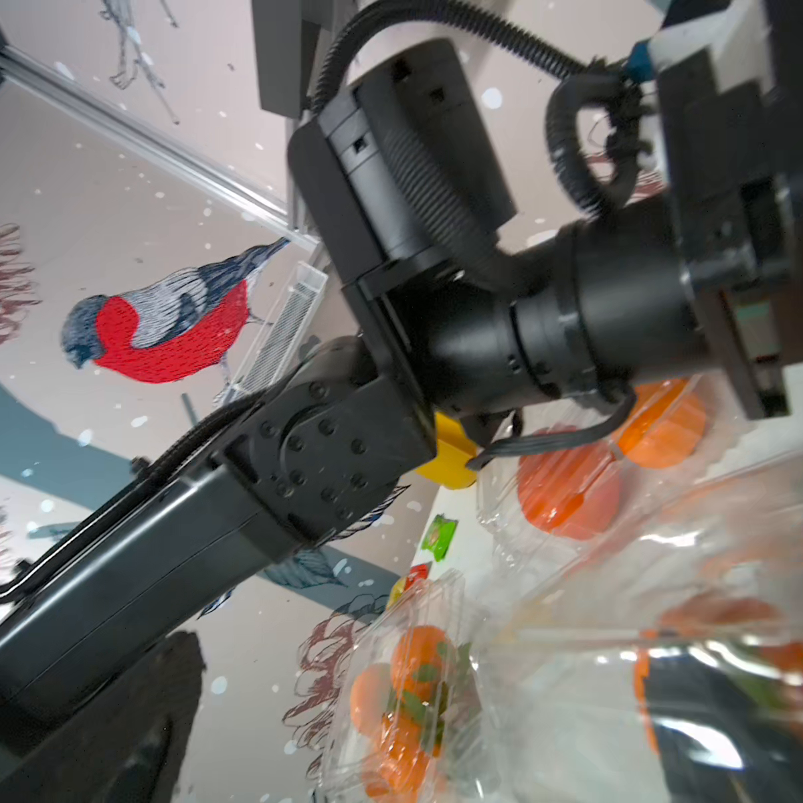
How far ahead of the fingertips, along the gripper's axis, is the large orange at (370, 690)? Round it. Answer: 18 cm
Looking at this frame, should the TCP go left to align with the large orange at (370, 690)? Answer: Yes
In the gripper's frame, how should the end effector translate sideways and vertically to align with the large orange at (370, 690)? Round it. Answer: 5 cm left, 30 cm down
